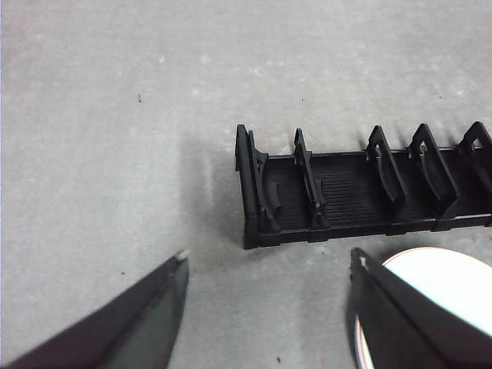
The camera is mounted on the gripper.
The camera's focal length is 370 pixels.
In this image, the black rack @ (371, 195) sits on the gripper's right.
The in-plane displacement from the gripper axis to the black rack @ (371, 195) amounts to 13 centimeters right and 12 centimeters down.
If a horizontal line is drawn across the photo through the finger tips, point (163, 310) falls below it.
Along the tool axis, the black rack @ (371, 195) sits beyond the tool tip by 33 centimeters.
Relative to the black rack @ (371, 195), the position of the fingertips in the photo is lower.
